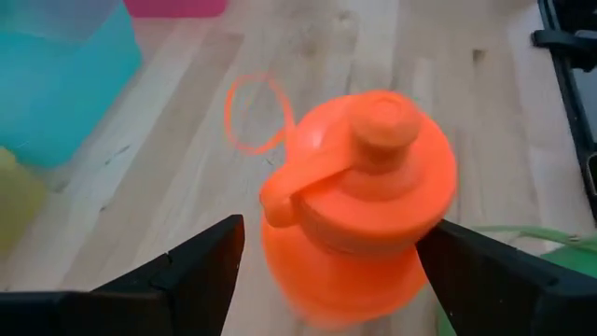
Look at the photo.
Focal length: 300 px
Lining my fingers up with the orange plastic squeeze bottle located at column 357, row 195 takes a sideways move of 0.005 m right.
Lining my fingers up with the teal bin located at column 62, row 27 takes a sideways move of 0.294 m left.
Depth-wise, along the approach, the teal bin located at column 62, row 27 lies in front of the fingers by 0.296 m.
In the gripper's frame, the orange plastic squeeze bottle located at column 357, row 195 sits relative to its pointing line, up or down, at 0.022 m up.
